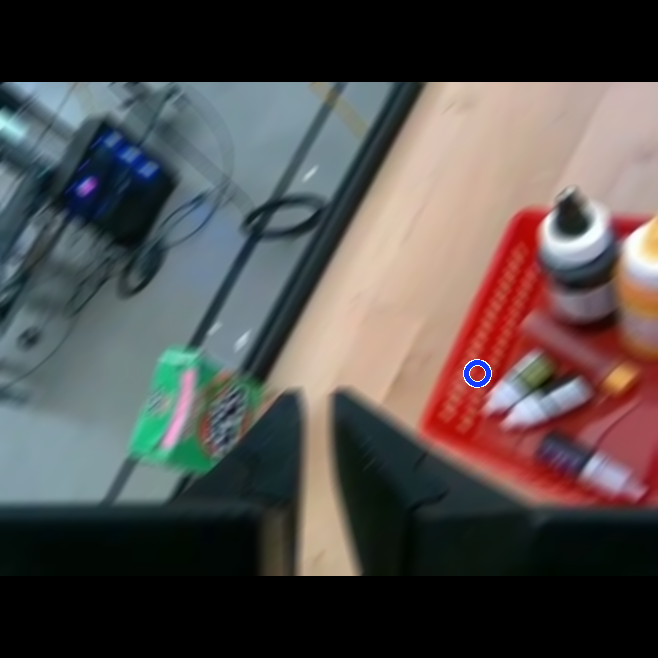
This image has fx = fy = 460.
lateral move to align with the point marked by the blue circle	Right: 4.7 in.
